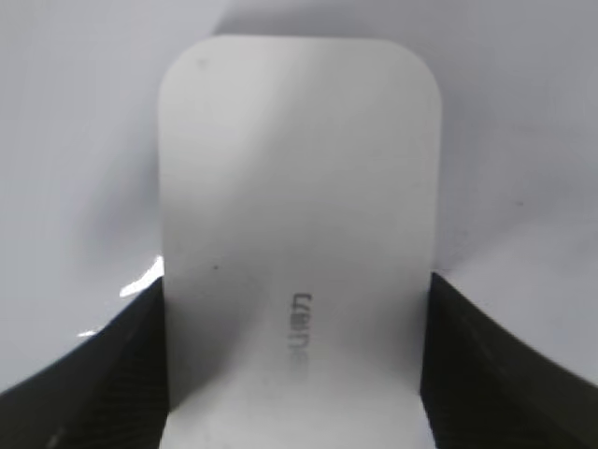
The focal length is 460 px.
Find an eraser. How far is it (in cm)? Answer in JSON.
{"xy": [299, 215], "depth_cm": 10.4}
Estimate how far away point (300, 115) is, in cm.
10.1
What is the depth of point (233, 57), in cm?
9.9
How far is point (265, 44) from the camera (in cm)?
9.9
